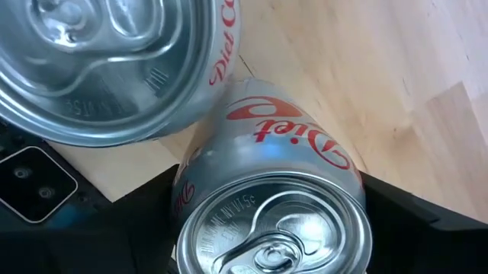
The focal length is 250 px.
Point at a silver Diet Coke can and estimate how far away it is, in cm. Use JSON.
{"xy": [266, 205], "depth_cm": 6.6}
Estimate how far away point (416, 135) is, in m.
0.190
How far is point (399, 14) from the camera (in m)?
0.158
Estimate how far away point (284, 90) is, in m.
0.172
